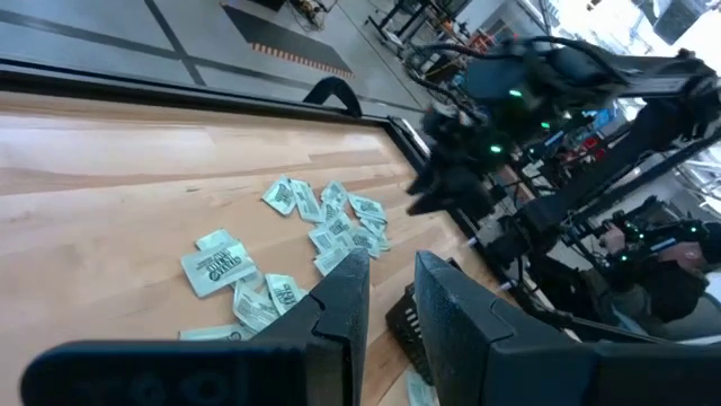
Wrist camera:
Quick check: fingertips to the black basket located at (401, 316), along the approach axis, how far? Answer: about 24.0 centimeters
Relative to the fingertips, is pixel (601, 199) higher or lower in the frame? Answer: higher
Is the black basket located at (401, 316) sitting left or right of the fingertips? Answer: right
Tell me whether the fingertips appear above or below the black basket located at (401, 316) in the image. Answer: above
